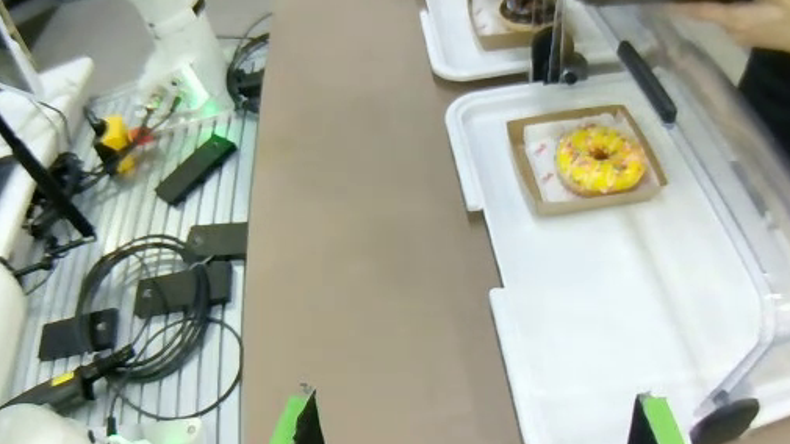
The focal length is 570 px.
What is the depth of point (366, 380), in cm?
49.4
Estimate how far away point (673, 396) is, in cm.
44.6
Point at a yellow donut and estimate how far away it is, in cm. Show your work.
Position in the image: (599, 160)
Endpoints: (556, 161), (646, 161)
Size in the image = 646 − 556 = 90 px
Actual size ≈ 9.7 cm
Distance from the camera = focal length × actual size / size in the image = 570 × 9.7 / 90 = 61.4 cm
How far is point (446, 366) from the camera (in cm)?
49.5
